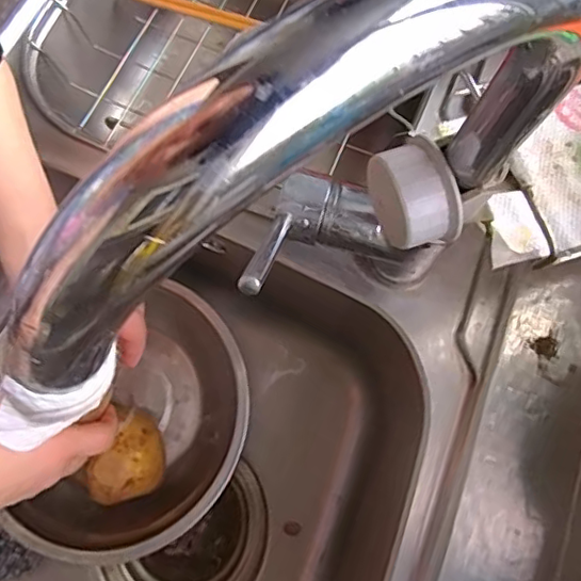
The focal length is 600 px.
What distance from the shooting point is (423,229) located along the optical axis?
268 mm

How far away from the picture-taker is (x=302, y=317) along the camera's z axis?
1.831 ft

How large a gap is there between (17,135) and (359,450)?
0.380 meters

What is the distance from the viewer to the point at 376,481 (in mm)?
551

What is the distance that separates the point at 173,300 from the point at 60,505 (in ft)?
0.590

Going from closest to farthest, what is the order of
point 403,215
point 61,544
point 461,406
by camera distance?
point 403,215
point 461,406
point 61,544

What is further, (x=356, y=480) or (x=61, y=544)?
(x=356, y=480)

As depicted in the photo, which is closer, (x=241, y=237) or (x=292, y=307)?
(x=241, y=237)

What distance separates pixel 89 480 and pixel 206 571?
0.140 metres

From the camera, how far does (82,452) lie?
0.472 m

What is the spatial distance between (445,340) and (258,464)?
0.241m

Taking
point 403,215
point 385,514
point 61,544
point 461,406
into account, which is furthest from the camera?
point 385,514

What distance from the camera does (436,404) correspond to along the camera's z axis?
1.316 feet

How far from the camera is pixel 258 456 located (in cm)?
57.3

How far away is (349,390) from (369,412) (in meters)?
0.025

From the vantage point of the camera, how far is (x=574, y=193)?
32.3 centimetres

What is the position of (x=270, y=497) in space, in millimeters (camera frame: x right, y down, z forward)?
(-17, 175, 567)

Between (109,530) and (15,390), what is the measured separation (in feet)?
1.329

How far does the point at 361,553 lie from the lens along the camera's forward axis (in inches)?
21.49

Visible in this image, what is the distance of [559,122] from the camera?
33.0cm

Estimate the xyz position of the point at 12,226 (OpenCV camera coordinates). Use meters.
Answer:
(-0.172, -0.041, 0.371)

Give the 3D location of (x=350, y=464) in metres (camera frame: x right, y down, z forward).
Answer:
(0.053, 0.147, 0.559)
